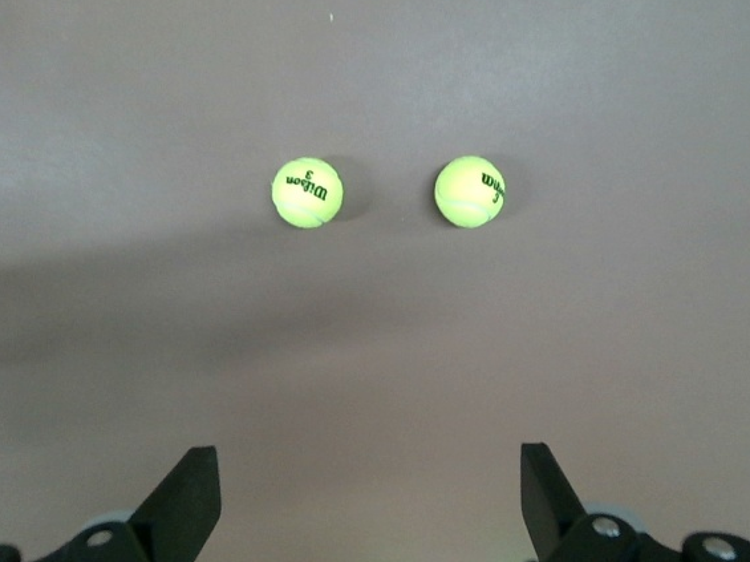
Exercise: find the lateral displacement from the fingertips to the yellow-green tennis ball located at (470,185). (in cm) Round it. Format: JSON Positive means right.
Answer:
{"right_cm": 8}
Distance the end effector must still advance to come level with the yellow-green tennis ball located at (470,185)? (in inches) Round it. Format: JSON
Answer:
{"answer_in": 13}
